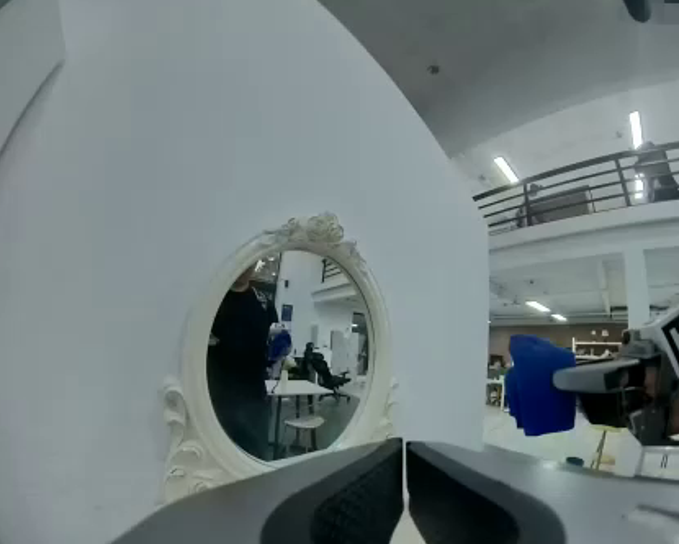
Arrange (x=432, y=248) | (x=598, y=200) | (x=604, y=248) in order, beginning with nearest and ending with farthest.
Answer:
(x=432, y=248)
(x=604, y=248)
(x=598, y=200)

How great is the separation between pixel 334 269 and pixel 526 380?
1.902 ft

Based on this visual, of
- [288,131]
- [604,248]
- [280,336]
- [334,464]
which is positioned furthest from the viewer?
[604,248]

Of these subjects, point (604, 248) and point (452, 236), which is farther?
point (604, 248)

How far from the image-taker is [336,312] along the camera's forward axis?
71.2 cm

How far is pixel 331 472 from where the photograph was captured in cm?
6.8

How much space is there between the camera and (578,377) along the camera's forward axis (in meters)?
0.171

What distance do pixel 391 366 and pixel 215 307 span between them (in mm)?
520

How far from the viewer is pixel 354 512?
0.190ft

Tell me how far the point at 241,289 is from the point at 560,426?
630 millimetres

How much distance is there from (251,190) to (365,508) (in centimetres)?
67.4

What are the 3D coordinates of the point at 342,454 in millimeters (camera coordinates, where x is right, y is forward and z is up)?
(-2, 81, -71)

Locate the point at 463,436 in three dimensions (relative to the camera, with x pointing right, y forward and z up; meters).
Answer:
(0.555, 0.880, -0.759)

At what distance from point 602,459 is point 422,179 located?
3.505m

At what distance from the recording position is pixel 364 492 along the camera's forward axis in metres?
0.064

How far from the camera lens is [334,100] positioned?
2.716 feet

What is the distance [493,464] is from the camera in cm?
5.7

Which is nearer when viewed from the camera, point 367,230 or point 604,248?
point 367,230

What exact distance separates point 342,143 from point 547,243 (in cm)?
292.8

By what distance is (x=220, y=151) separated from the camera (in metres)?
0.608

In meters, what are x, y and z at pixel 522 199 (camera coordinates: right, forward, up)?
(2.607, 3.020, 1.200)

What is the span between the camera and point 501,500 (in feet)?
0.126

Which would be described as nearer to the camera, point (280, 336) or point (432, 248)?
point (280, 336)
